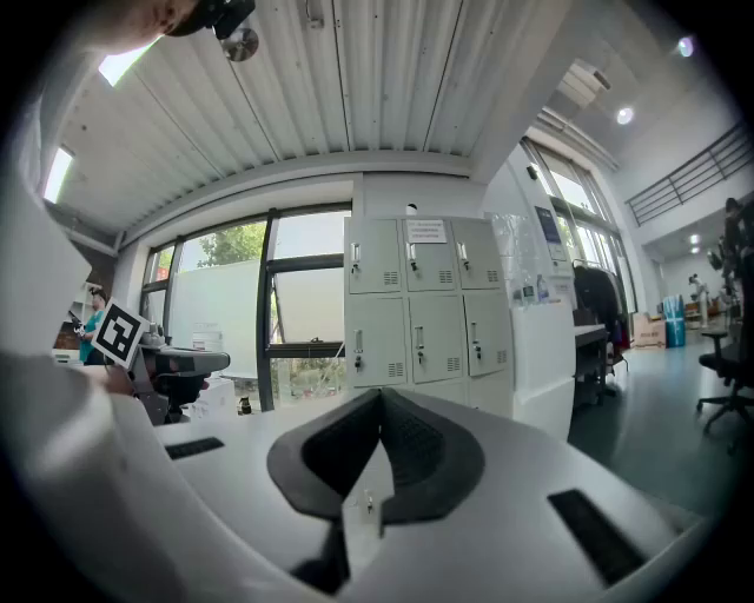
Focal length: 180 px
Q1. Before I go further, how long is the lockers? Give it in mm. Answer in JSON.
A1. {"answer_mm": 442}

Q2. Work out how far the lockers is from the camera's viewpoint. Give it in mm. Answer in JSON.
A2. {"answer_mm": 863}

